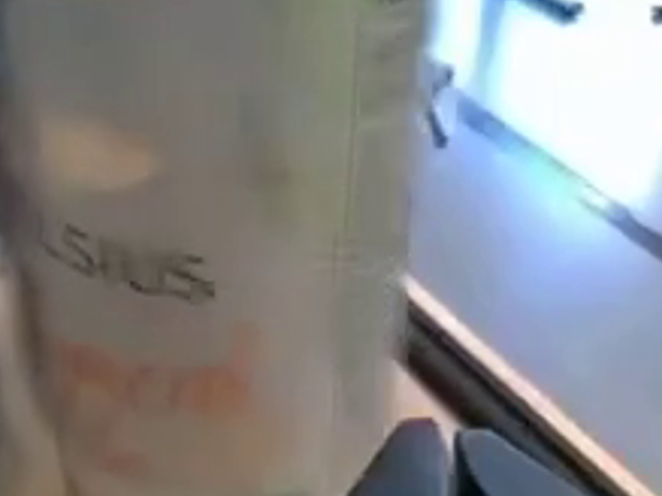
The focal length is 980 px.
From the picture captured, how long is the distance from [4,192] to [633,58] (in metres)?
2.887

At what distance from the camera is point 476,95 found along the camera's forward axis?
8.510 ft

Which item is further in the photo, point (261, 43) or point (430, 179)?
point (430, 179)

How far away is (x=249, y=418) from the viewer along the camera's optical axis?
0.141m

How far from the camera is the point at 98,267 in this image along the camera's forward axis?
127 mm

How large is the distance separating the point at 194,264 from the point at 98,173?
0.016 m

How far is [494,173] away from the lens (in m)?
2.271

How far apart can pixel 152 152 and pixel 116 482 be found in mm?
63

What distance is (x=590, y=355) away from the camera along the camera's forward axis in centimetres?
176.9

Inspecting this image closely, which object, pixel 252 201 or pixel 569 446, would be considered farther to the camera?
pixel 569 446

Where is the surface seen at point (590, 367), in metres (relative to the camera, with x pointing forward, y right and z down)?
(1.745, 0.471, 0.216)

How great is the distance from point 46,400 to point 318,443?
0.146 ft

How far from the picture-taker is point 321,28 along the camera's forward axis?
0.354 feet

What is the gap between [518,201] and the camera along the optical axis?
2.192 meters

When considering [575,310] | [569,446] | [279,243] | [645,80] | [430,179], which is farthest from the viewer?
[645,80]

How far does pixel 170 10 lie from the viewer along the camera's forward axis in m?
0.104

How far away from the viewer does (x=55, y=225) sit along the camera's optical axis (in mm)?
126

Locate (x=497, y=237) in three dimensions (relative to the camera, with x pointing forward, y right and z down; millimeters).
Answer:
(2068, 354, -22)

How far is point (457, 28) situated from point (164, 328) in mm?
2886

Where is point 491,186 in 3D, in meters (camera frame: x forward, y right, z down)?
(2.235, 0.368, -0.141)

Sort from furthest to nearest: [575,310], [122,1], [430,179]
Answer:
[430,179], [575,310], [122,1]

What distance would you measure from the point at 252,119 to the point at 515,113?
2486 millimetres
